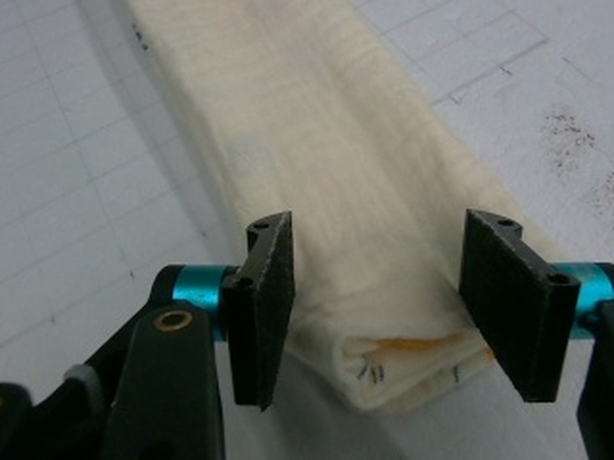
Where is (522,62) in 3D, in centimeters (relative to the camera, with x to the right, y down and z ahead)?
(7.8, -6.1, 14.5)

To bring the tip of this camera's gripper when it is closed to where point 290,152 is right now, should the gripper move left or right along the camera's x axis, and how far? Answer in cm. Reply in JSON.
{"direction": "left", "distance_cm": 2.1}

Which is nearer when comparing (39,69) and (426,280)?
(426,280)

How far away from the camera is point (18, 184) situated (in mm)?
145

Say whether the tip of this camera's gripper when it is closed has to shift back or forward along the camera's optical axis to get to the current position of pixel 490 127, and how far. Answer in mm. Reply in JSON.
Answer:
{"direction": "forward", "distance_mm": 22}

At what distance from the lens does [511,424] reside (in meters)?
0.094

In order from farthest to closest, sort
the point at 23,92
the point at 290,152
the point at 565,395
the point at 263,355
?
the point at 23,92, the point at 290,152, the point at 565,395, the point at 263,355

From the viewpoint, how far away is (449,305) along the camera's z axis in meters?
0.093

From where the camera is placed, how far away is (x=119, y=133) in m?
0.151

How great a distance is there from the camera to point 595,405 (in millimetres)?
61

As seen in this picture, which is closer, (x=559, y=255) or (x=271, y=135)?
(x=559, y=255)

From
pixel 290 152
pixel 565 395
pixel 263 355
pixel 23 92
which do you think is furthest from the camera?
pixel 23 92

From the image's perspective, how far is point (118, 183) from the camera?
14.1 centimetres

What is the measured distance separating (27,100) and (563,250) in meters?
0.193

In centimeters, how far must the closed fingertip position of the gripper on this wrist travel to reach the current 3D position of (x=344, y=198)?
1.6

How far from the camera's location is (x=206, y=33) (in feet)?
0.536

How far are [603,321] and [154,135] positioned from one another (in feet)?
0.459

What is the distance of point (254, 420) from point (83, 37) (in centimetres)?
16.7

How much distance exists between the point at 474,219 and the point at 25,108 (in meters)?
0.165

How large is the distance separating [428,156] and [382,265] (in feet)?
0.115

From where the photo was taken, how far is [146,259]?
0.415ft

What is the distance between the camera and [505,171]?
0.411 feet

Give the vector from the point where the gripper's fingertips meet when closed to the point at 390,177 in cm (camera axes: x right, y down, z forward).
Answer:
(0.7, -2.1, 0.3)

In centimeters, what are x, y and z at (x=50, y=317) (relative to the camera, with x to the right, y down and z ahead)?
(-7.2, 2.5, 12.2)

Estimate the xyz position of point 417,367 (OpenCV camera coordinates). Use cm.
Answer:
(2.6, 3.2, 9.5)

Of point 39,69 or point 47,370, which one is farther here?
point 39,69
